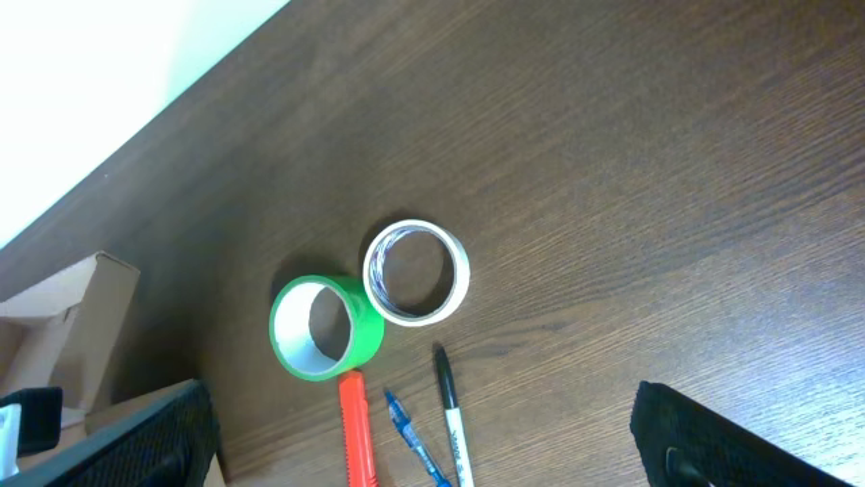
Q1. In this image, how far are the gripper's fingertips from the marker seen at x=442, y=365 (m)?
A1. about 0.289 m

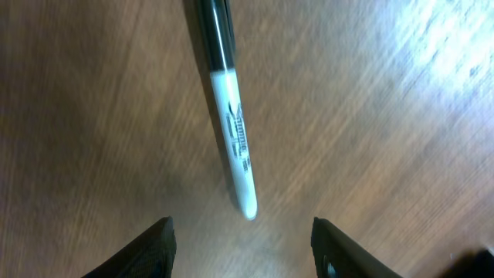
Q2. In this image, how far are the gripper's fingertips from the marker (m)?
A2. about 0.089 m

